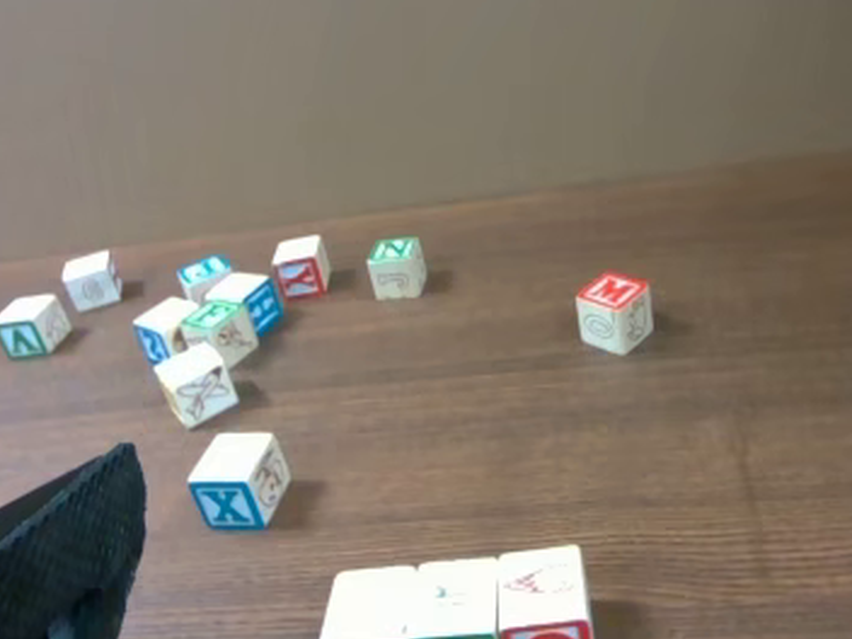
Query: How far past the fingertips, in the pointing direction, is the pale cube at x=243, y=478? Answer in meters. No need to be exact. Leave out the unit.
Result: 0.19
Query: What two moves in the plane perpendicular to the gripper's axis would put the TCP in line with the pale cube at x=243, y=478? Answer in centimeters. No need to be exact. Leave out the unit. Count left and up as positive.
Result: 12, -18
